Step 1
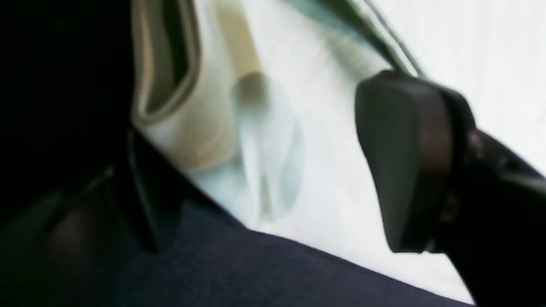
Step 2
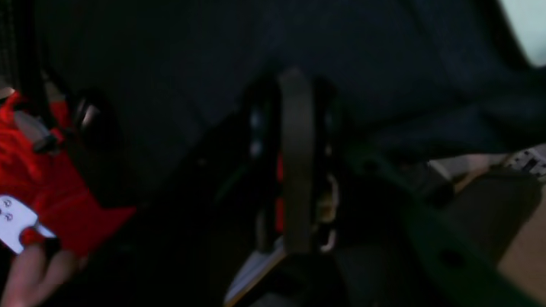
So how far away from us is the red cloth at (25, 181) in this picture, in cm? 111 cm
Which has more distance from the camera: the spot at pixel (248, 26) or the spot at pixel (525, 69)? the spot at pixel (248, 26)
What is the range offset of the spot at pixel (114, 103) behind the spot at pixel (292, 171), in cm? 41 cm
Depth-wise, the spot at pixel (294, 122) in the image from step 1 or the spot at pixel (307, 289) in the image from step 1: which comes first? the spot at pixel (294, 122) in the image from step 1
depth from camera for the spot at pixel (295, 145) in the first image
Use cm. 13 cm
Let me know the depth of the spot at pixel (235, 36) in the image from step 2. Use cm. 27 cm
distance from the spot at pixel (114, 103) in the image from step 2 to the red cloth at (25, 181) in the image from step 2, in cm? 76 cm
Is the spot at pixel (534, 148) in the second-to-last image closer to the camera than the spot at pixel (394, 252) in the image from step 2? no
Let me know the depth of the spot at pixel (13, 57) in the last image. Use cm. 64 cm
